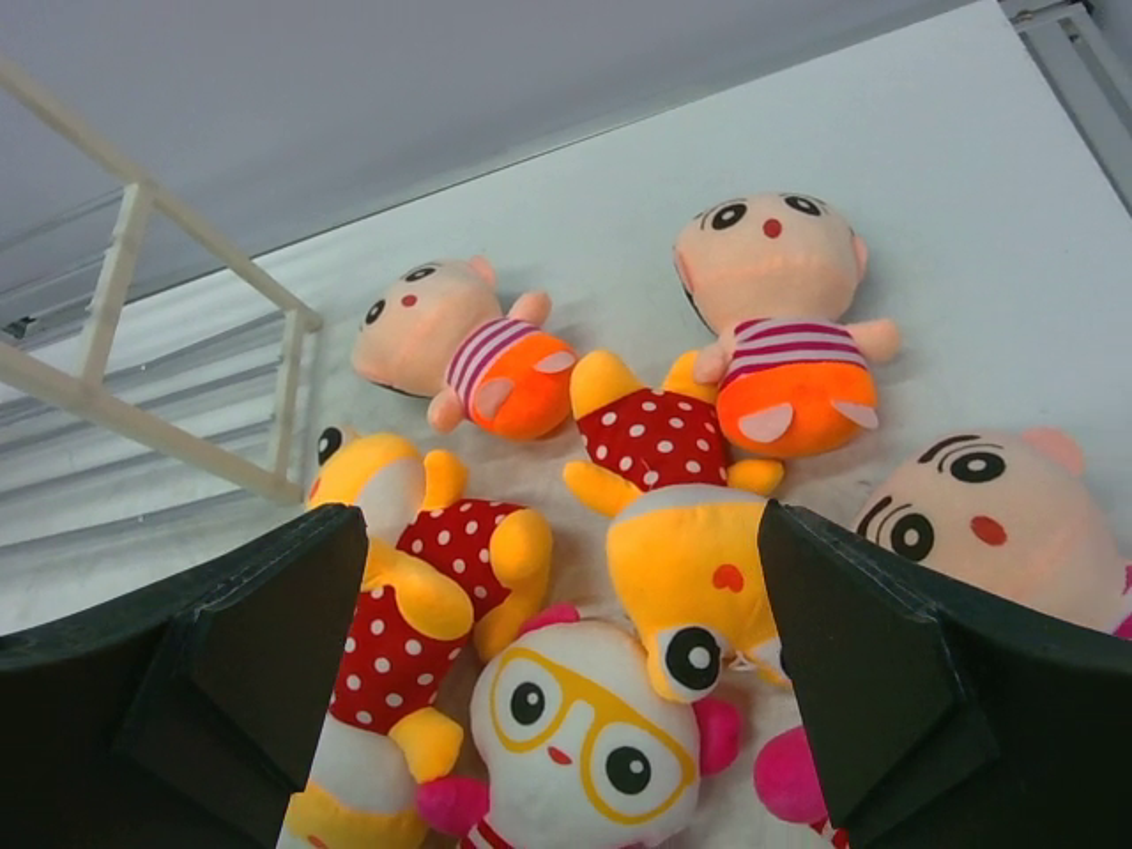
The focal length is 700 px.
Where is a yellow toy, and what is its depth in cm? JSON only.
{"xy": [685, 512], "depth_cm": 34.3}
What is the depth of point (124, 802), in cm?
7.3
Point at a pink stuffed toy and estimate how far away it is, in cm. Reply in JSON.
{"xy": [595, 761], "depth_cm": 31.6}
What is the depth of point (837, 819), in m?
0.110
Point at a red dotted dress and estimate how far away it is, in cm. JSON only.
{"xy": [655, 437], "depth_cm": 39.7}
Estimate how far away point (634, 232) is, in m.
0.560
